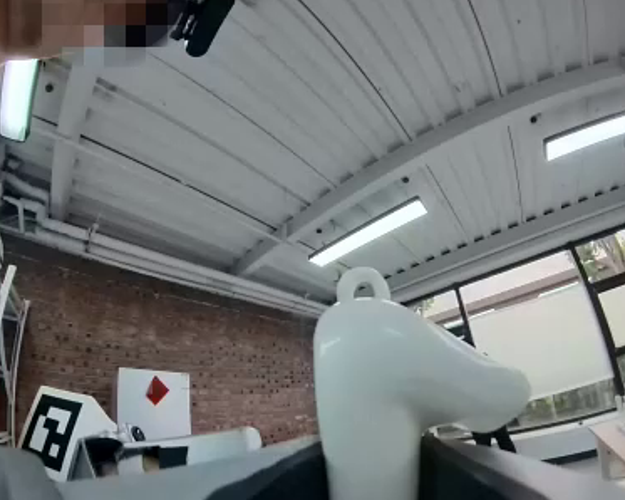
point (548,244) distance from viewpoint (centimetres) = 226.1
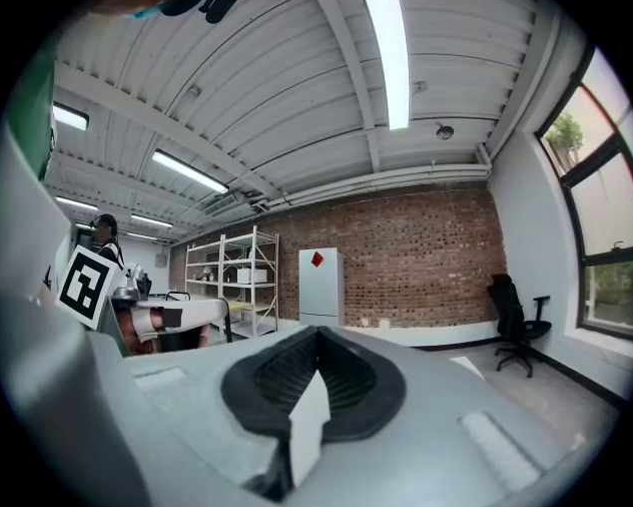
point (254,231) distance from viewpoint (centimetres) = 232.4
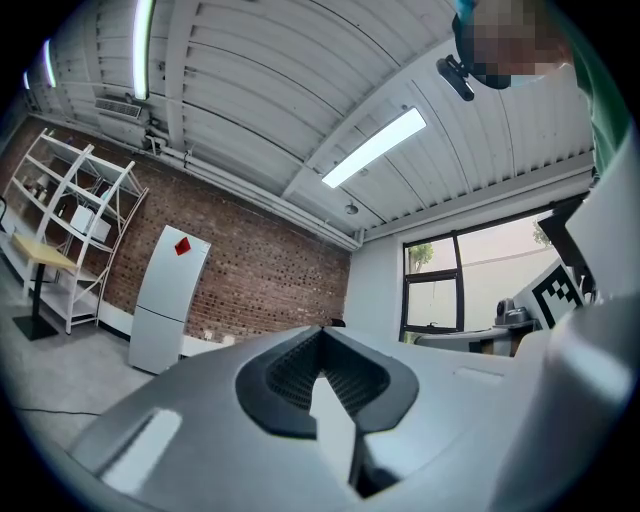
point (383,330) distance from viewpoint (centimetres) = 211.4
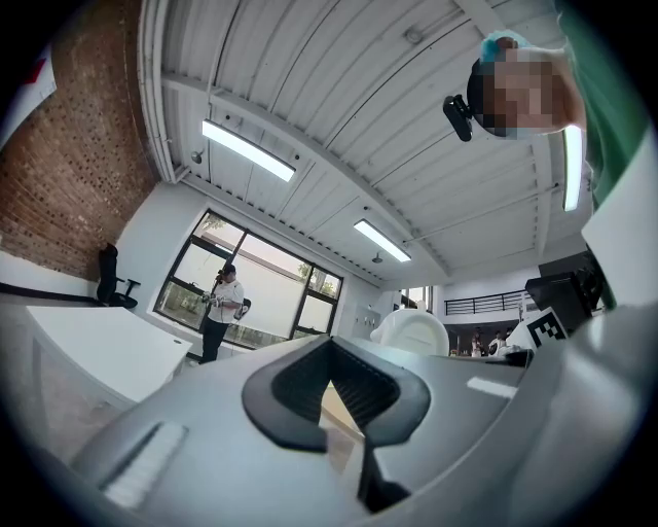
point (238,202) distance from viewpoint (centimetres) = 257.1
